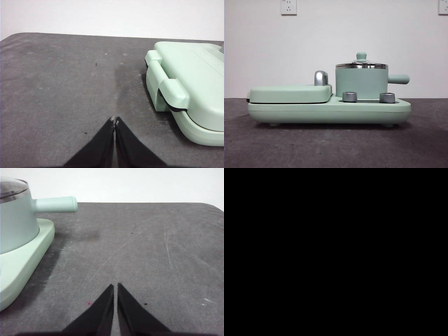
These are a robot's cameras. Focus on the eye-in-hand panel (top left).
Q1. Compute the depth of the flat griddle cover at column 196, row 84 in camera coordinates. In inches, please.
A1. 9.0 in from the camera.

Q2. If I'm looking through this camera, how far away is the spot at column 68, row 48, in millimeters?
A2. Approximately 543 mm.

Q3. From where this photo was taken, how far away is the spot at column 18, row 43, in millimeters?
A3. The camera is 552 mm from the spot at column 18, row 43.

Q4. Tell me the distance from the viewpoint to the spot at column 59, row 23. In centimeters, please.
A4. It's roughly 64.5 cm from the lens.

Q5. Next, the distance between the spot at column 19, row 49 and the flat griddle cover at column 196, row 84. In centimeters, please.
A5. Around 52.1 cm, point to point.

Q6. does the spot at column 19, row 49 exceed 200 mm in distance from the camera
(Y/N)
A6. Y.

